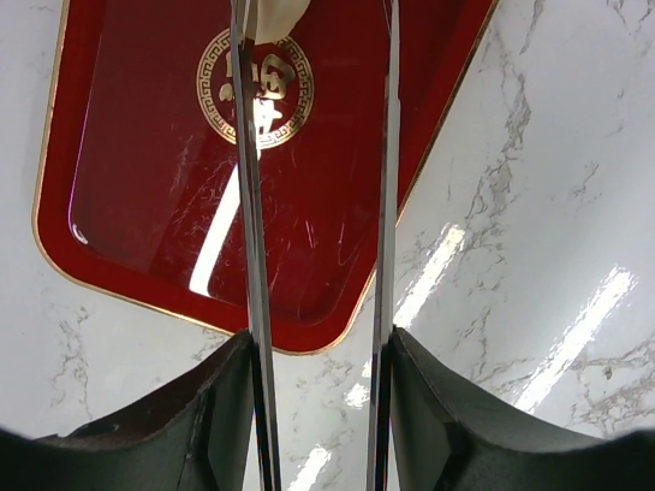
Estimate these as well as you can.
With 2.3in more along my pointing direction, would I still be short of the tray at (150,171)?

Yes

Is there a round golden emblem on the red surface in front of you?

Yes, a round golden emblem is printed on it.

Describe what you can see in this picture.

A glossy red tray with a gold edge and a round gold emblem lies on a white marble-patterned surface, with two gripper fingers in front and a pale object partly in view at the top.

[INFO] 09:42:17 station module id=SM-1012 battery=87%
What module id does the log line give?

SM-1012

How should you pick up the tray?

Grip its raised rim and keep it level.

